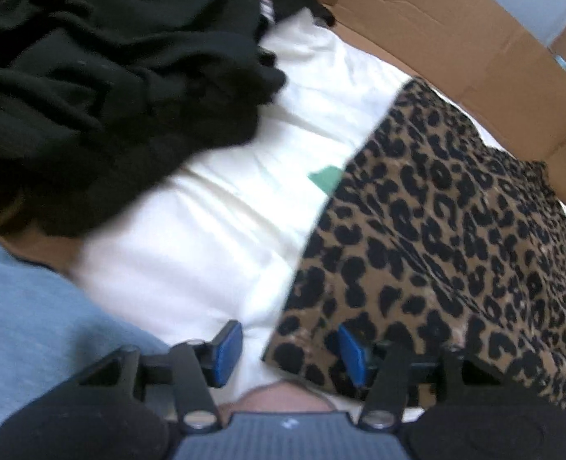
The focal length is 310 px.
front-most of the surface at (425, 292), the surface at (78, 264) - The surface at (78, 264)
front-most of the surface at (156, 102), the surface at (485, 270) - The surface at (156, 102)
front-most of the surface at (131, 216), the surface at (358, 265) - The surface at (131, 216)
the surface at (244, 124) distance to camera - 178 millimetres
